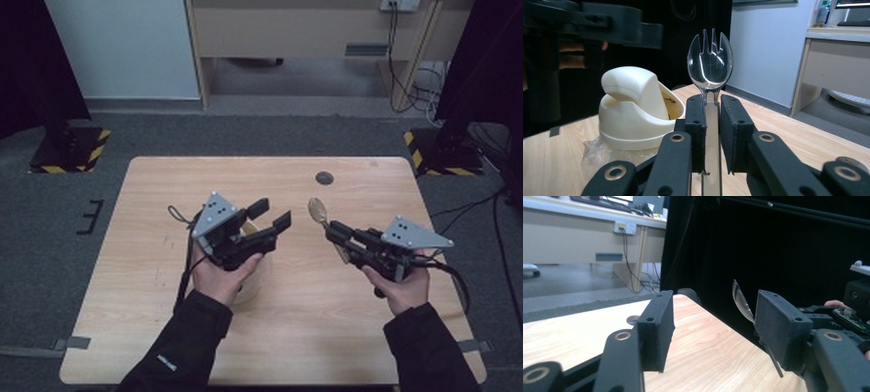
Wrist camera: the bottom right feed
Question: If you measured from the camera, would the spot at (x=745, y=240) or the spot at (x=618, y=260) be closer?
Answer: spot at (x=745, y=240)

Question: Which is the closer of the two, the spot at (x=811, y=268) or the spot at (x=532, y=306)?
Answer: spot at (x=811, y=268)

Question: How far do you reckon the spot at (x=579, y=250) is from the spot at (x=618, y=260) in m? A rough figure will do. Leave out the unit.
Answer: 0.3

Question: Tell me how far into the scene the spot at (x=579, y=250) sits, measured from the camera. In m, please. A rough figure will do. Leave out the unit.
Answer: 1.3

Question: Not the pixel distance, the real one: how far is the spot at (x=546, y=327) from the spot at (x=555, y=305) in m? A rough figure will do. Leave out the unit.
Answer: 1.2

Question: What's the depth of the spot at (x=546, y=327) in this frame in m? A rough figure will do. Leave out the unit.
Answer: 0.4

